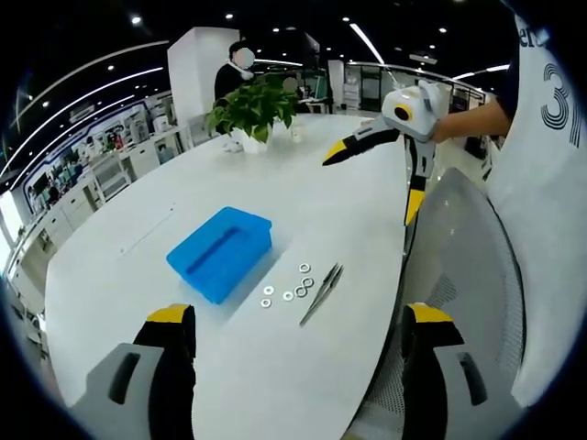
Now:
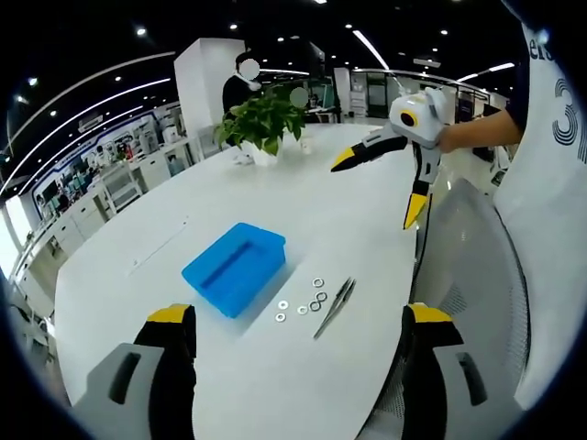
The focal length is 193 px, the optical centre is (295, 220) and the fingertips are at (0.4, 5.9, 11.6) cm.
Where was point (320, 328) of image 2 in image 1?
[306, 314]
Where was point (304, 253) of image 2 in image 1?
[291, 238]
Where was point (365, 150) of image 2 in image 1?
[356, 143]
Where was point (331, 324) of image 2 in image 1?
[318, 310]
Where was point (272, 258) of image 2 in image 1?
[258, 242]
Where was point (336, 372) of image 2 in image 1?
[323, 361]
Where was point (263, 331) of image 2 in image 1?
[249, 317]
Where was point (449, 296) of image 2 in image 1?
[439, 286]
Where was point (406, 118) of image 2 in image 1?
[400, 112]
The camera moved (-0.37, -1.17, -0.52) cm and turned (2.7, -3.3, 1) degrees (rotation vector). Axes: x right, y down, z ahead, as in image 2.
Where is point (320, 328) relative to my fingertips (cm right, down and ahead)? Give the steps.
Same point in image 1: (306, 314)
Lens distortion: too large to triangulate
Depth by eye ≈ 24.4 cm
Right of the camera ≈ 3.5 cm
Down from the camera ≈ 15.5 cm
From the fingertips = (right, down, depth) - fingertips = (3.5, 15.5, 24.4) - (0.4, 5.9, 11.6) = (3.1, 9.6, 12.8) cm
Between the fingers? no
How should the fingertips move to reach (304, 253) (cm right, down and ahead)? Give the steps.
Same point in image 1: (291, 238)
Lens distortion: small
Without the rotation = (291, 238) rotated by (-2.7, 3.3, -1) degrees = (303, 247)
Parallax in y = 247 - 253 = -6 px, too small to triangulate
Depth by eye ≈ 37.3 cm
Right of the camera = (x - centre x) * depth / focal length = (304 - 295) * 37.3 / 193 = 1.7 cm
Down from the camera = (y - centre y) * depth / focal length = (253 - 220) * 37.3 / 193 = 6.4 cm
From the fingertips = (right, down, depth) - fingertips = (1.7, 6.4, 37.3) - (0.4, 5.9, 11.6) = (1.3, 0.5, 25.7) cm
Between the fingers? no
